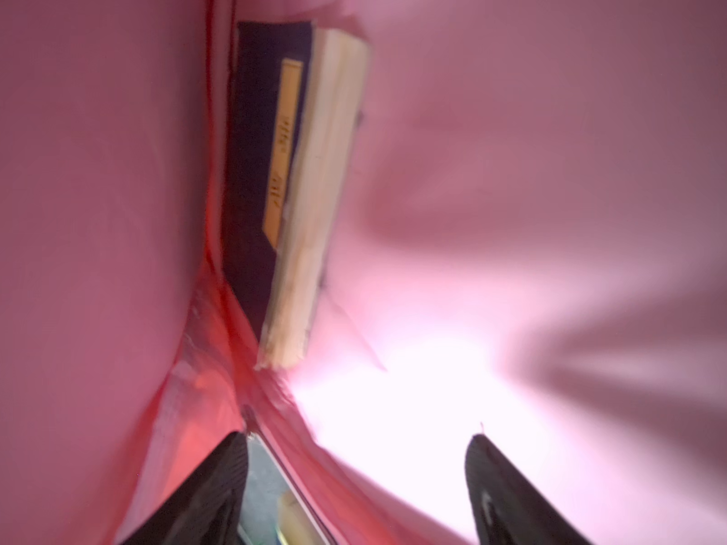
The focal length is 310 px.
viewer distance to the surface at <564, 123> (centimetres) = 8.5
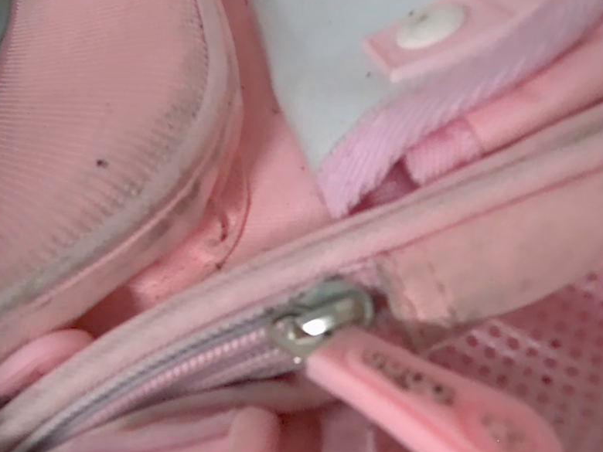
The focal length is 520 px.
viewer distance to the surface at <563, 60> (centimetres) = 7.6
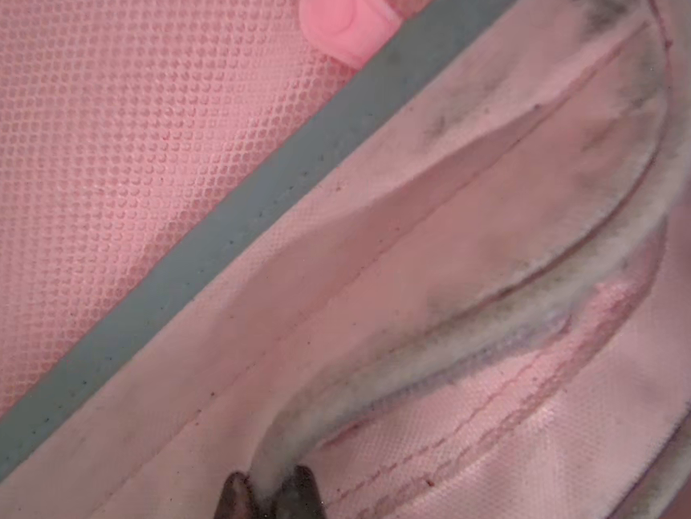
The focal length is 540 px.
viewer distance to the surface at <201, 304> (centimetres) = 10.9
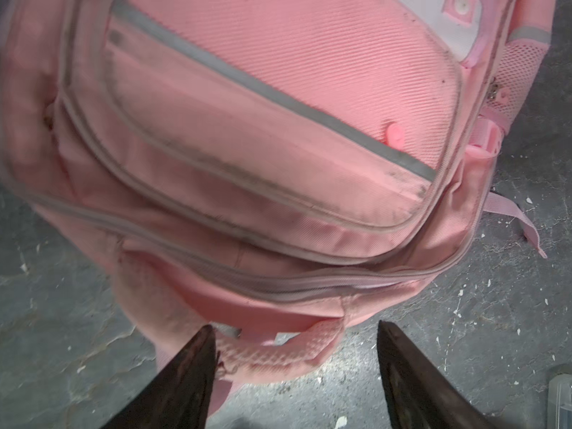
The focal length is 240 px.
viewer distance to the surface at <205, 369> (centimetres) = 8.4
